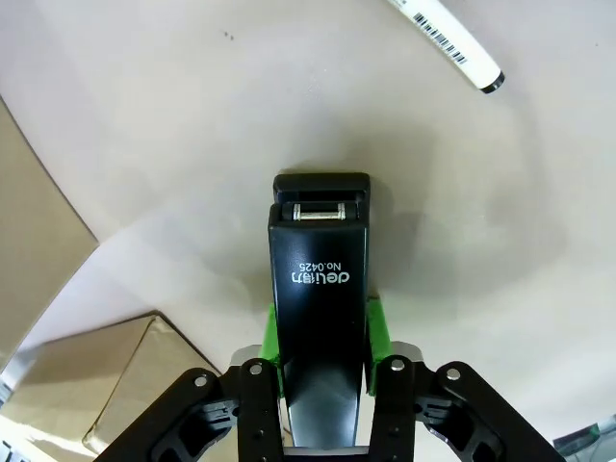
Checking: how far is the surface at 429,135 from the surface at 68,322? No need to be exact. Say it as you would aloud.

Twenty-five centimetres

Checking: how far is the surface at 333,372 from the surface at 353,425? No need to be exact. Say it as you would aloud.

Three centimetres

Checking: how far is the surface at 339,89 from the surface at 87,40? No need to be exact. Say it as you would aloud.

Ten centimetres

